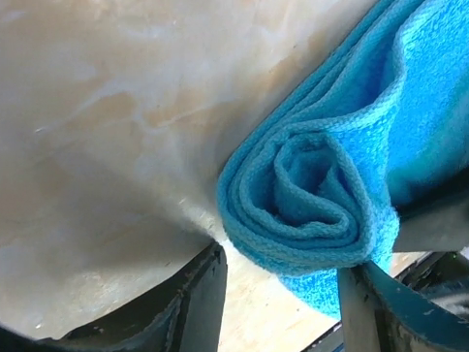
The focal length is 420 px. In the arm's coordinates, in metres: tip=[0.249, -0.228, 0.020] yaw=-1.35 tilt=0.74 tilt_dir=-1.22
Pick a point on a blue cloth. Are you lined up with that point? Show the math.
Blue cloth: pixel (385, 122)
Going straight down, the gripper lands at: (250, 226)
Gap right in the picture ≈ 0.034 m
Gap up in the picture ≈ 0.045 m
Picture right, in the arm's axes = (cos(yaw), sin(yaw)) = (cos(-1.35), sin(-1.35)) = (0.219, -0.976)
Picture up, in the arm's axes = (-sin(yaw), cos(yaw)) = (0.976, 0.219)
Move = gap right × picture right + gap up × picture up = 0.034 × (0.219, -0.976) + 0.045 × (0.976, 0.219) = (0.051, -0.023) m
Goal = tip + move = (0.249, -0.228) + (0.051, -0.023) = (0.300, -0.251) m
Length of the move = √(0.051² + (-0.023)²) = 0.056 m
Lined up (within 0.02 m)? 0.056 ≥ 0.02, so no
